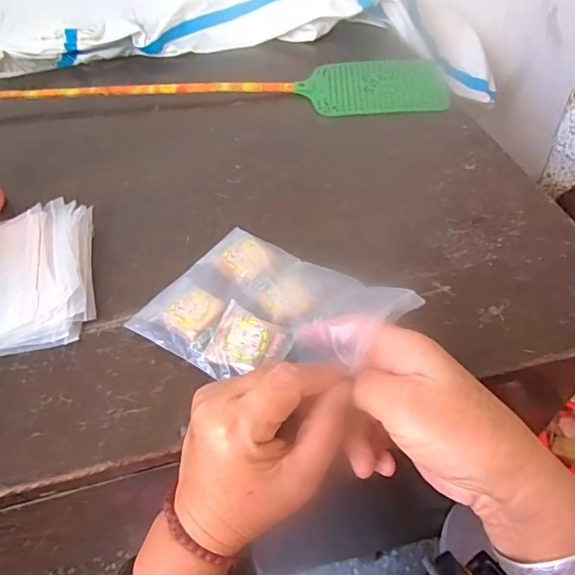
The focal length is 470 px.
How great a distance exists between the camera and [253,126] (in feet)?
1.829

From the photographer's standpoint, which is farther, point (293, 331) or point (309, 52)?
point (309, 52)

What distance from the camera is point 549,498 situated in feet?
0.756

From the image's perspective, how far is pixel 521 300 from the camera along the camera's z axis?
374 mm

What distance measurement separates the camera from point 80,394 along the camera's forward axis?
0.335 meters

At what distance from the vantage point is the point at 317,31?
2.247ft

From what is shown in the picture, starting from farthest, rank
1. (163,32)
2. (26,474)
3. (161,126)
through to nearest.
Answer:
1. (163,32)
2. (161,126)
3. (26,474)

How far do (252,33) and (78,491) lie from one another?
2.092 ft

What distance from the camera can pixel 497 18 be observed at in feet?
2.670

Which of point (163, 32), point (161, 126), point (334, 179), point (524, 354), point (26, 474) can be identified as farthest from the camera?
point (163, 32)

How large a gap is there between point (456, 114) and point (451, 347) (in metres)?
0.312

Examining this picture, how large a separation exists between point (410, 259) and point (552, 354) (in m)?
0.129

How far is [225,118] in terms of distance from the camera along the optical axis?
57.3 cm

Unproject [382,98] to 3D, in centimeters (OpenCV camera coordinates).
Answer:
(11.3, -22.5, 57.9)

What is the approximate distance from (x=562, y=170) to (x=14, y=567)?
85.6 centimetres

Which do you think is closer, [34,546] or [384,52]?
[34,546]

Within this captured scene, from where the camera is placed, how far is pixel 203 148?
1.753ft

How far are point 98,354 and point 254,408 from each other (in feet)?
0.571

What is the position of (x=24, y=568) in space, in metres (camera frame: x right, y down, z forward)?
(-0.221, 0.237, 0.379)

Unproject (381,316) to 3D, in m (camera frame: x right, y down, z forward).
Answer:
(0.058, 0.019, 0.295)

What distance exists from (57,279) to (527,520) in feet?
1.198

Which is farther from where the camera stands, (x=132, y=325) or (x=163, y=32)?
(x=163, y=32)

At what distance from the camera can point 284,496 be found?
24.9 centimetres
